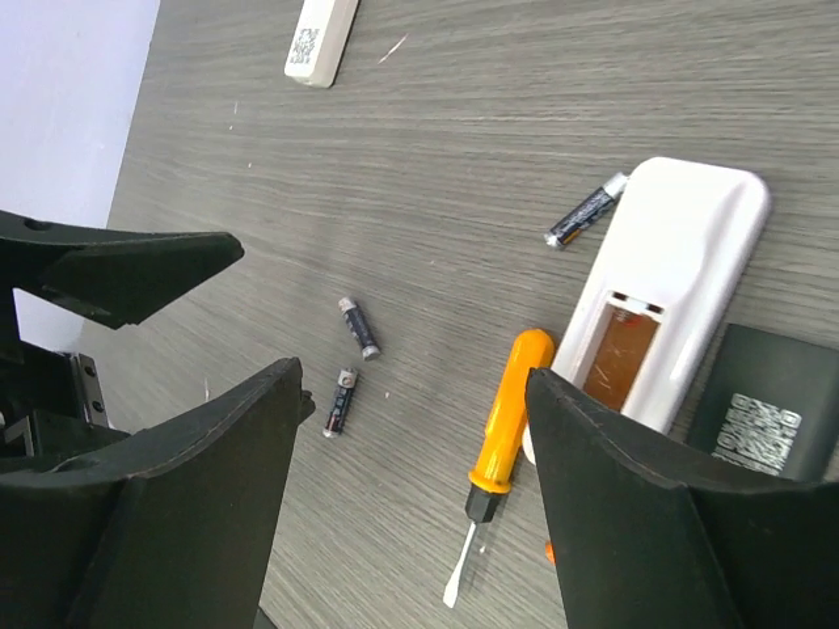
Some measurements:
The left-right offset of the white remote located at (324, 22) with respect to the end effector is 6 centimeters left.
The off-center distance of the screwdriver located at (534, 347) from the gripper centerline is 5 centimeters right.
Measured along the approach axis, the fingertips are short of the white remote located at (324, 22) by 28 centimeters.
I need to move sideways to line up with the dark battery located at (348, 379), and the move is 4 centimeters left.
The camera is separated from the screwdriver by 22 centimeters.
